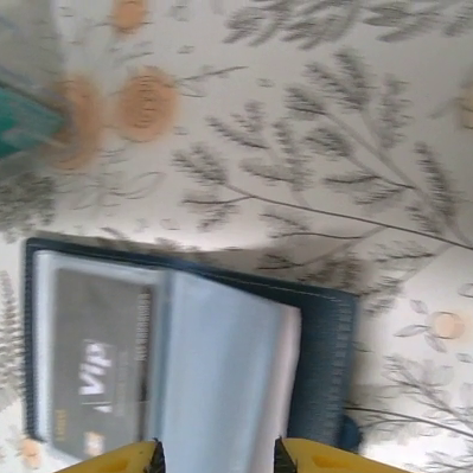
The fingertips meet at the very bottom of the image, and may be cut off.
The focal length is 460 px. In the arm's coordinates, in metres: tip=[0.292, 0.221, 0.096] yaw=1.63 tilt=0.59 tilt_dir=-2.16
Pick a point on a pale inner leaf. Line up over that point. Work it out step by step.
Pale inner leaf: at (229, 392)
Spot straight below the gripper: (312, 374)
Offset right in the image ≈ -0.025 m
Offset up in the image ≈ -0.007 m
Image right, in the arm's axes = (cos(yaw), sin(yaw)) = (cos(1.63), sin(1.63)) = (-0.059, 0.998)
Image up, in the arm's axes = (-sin(yaw), cos(yaw)) = (-0.998, -0.059)
Move = offset right × image right + offset up × image up = -0.025 × (-0.059, 0.998) + (-0.007) × (-0.998, -0.059) = (0.008, -0.025) m
Goal = tip + move = (0.292, 0.221) + (0.008, -0.025) = (0.300, 0.196) m
Length of the move = √(0.008² + (-0.025)²) = 0.026 m
Lined up before the move (within 0.02 m)? 0.026 ≥ 0.02, so no
